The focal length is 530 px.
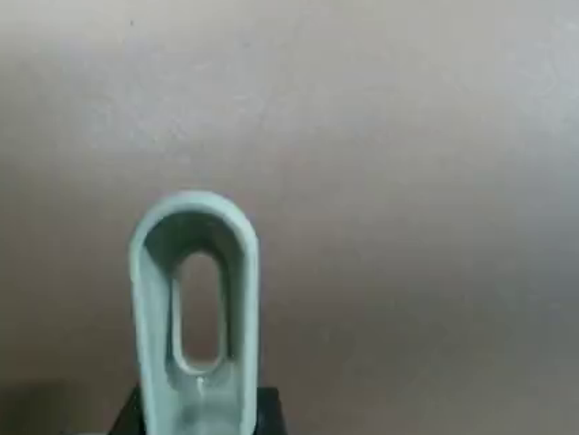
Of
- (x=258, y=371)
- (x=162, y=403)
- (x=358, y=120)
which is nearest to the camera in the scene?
(x=162, y=403)

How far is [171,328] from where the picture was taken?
0.145 metres

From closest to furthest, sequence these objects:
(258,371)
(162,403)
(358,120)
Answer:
(162,403)
(258,371)
(358,120)

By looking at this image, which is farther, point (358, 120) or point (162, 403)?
point (358, 120)

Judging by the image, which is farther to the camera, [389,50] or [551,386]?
[389,50]

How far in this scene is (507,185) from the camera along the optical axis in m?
0.251

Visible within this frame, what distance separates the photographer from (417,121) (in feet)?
0.838

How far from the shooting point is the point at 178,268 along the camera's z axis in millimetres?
150

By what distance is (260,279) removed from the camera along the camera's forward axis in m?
0.238

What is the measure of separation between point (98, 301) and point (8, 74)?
123 millimetres

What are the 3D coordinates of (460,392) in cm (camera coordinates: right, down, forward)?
(7.3, 7.6, 23.3)

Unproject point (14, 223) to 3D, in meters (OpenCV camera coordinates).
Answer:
(-0.131, 0.003, 0.239)

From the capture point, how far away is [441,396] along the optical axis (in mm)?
232

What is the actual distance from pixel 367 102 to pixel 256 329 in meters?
0.153

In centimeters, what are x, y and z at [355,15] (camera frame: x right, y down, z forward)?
(3.1, -9.8, 26.4)

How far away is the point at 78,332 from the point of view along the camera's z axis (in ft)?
0.756

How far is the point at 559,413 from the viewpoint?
23.3 centimetres

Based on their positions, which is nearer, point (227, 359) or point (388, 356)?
point (227, 359)

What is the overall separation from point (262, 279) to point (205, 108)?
0.283ft

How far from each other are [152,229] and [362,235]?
0.135 m

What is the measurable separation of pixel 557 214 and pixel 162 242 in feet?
0.628

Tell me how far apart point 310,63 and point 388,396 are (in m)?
0.158

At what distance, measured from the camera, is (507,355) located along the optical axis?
0.777 feet
